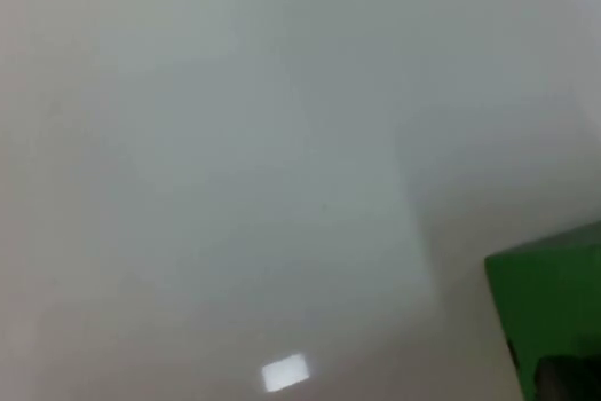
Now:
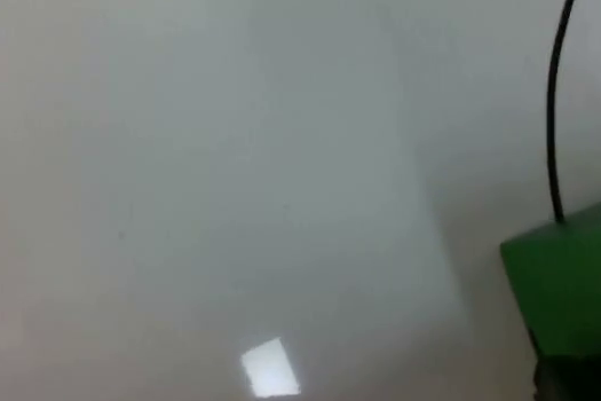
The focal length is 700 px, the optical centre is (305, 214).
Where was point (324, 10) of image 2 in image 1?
[483, 33]
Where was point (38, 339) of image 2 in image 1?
[251, 286]
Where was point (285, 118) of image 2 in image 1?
[448, 122]
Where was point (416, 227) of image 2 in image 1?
[550, 224]
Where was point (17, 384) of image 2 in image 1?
[234, 321]
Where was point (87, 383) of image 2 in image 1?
[286, 326]
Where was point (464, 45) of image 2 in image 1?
[596, 71]
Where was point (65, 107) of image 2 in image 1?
[279, 98]
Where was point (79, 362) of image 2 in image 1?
[281, 309]
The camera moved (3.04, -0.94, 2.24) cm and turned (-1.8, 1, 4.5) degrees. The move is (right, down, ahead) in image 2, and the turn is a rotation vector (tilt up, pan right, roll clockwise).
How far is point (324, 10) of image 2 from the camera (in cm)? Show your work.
Same point in image 1: (483, 33)
Lens distortion: small
With the camera's turn undone = (483, 33) rotated by (1.8, -1, -4.5) degrees = (456, -3)
Parallax in x = 456 - 324 = 132 px
Pixels from centre = 456 - 305 = 151 px
Depth = (focal length * move right - pixels from centre * move ahead) / parallax = (700 * 3.04 - 151 * 2.24) / 132 = (2128 - 338.24) / 132 = 1789.76 / 132 = 13.6 cm
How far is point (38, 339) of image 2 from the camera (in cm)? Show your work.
Same point in image 1: (251, 286)
Lens distortion: small
With the camera's turn undone = (251, 286) rotated by (1.8, -1, -4.5) degrees = (244, 268)
Parallax in x = 244 - 38 = 206 px
Pixels from centre = 244 - 305 = -61 px
Depth = (focal length * move right - pixels from centre * move ahead) / parallax = (700 * 3.04 - (-61) * 2.24) / 206 = (2128 - (-136.64)) / 206 = 2264.64 / 206 = 11.0 cm
